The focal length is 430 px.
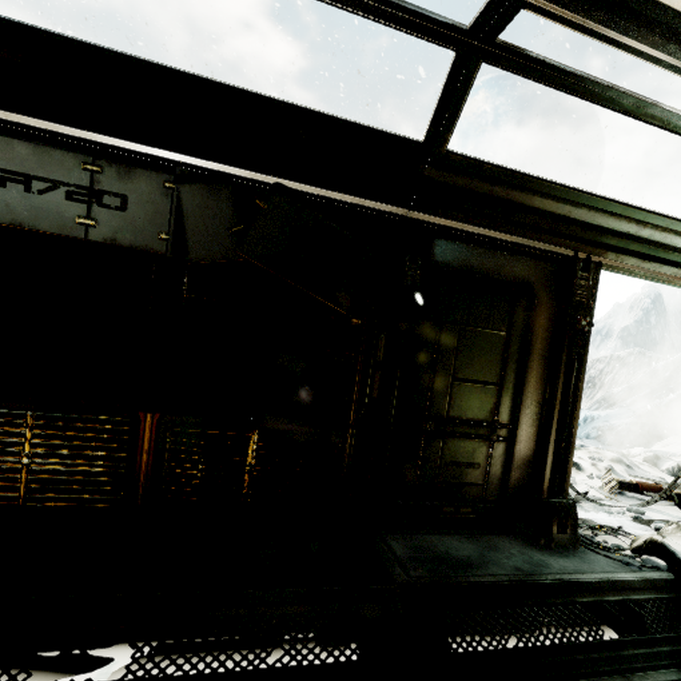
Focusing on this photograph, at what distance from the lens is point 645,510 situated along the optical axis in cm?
506

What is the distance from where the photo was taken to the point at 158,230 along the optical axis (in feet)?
10.9

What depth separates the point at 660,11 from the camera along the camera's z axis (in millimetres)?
2366

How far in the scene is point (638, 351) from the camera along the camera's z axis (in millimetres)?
25223

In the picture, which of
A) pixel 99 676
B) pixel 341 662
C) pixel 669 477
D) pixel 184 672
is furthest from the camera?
pixel 669 477

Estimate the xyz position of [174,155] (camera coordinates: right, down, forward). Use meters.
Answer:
(-1.17, -1.31, 3.30)

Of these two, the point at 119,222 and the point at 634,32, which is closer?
the point at 634,32

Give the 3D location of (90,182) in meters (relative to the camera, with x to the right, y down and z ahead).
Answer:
(-1.73, -1.08, 3.24)

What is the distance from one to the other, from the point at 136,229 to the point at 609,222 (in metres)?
3.96

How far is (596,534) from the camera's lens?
400 centimetres

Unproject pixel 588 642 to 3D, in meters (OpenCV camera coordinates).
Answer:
(1.78, 2.17, 2.76)

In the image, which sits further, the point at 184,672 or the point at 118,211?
the point at 118,211

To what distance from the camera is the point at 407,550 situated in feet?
10.8

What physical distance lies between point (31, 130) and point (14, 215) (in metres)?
0.58

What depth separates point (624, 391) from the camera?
20.4 metres

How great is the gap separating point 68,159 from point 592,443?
63.4ft

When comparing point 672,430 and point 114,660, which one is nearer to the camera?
point 114,660

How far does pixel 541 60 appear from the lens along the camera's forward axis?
2.89 meters

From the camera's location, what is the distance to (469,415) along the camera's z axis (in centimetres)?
390

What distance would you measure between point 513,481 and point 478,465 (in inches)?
16.4

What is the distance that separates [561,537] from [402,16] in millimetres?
4236

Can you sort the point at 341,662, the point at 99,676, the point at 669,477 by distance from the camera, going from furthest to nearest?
the point at 669,477
the point at 99,676
the point at 341,662

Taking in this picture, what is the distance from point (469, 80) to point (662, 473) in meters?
10.3
